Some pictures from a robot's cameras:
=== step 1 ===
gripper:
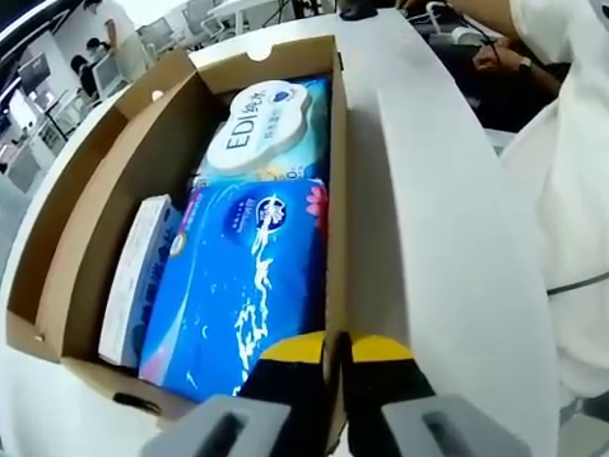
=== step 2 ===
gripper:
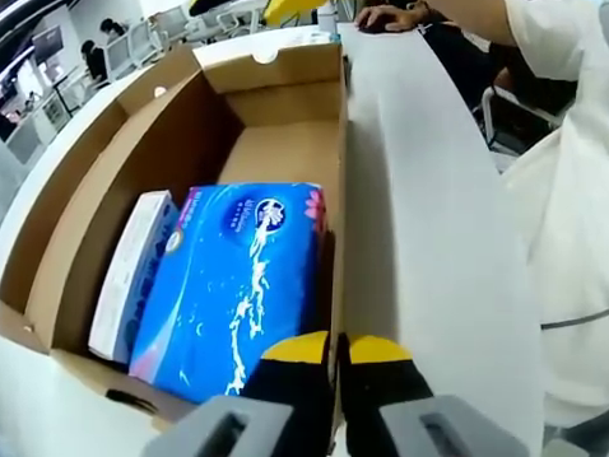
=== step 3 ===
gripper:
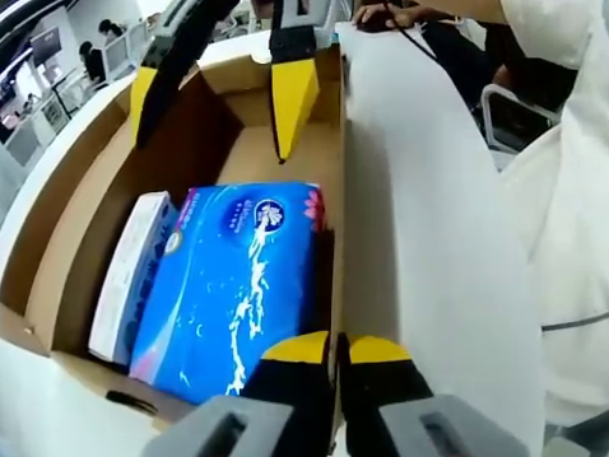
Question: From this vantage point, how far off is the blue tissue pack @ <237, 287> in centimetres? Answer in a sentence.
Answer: From the viewpoint of this photo, the blue tissue pack @ <237, 287> is 12.7 centimetres away.

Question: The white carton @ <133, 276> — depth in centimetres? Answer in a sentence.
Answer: From the viewpoint of this photo, the white carton @ <133, 276> is 13.5 centimetres away.

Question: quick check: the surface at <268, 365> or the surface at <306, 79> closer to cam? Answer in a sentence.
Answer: Between the surface at <268, 365> and the surface at <306, 79>, the one closer to the camera is the surface at <268, 365>.

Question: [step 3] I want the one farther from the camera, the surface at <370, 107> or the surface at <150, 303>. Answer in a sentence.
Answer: Of the surface at <370, 107> and the surface at <150, 303>, the one sitting further away is the surface at <370, 107>.

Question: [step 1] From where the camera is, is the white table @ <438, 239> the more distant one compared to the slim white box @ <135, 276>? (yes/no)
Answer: Yes.

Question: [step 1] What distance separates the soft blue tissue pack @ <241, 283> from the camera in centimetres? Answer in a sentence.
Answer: As far as I can tell, the soft blue tissue pack @ <241, 283> is 12.7 centimetres from the camera.

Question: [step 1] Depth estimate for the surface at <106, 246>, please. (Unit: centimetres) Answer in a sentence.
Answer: Seen from the camera, the surface at <106, 246> lies at a depth of 14.5 centimetres.

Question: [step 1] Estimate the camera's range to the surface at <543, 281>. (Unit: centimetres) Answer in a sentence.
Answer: Measured from the camera, the surface at <543, 281> is 13.4 centimetres away.

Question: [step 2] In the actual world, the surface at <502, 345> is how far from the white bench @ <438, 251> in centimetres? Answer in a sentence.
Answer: The actual distance between the surface at <502, 345> and the white bench @ <438, 251> is close to 8.7 centimetres.

